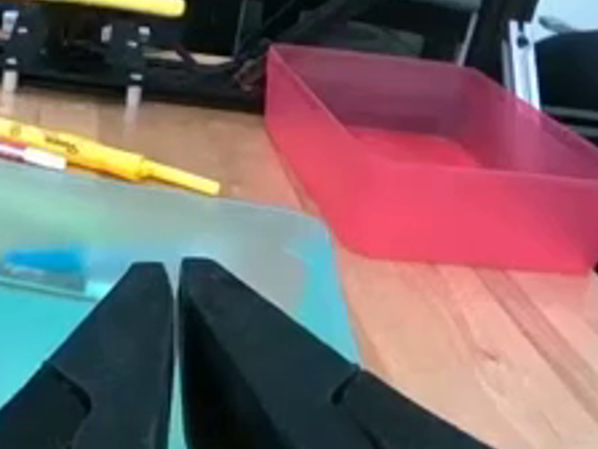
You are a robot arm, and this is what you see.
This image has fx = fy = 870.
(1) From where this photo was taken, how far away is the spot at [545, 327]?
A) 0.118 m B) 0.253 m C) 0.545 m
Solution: C
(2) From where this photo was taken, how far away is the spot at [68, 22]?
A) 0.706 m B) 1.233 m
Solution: A
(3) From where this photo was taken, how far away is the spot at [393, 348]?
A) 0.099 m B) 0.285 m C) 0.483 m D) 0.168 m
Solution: C
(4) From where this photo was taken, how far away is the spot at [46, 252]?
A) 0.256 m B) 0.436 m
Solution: B
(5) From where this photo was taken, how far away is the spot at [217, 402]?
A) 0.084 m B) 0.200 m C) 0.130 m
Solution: A
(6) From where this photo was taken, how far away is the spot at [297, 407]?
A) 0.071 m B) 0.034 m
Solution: A
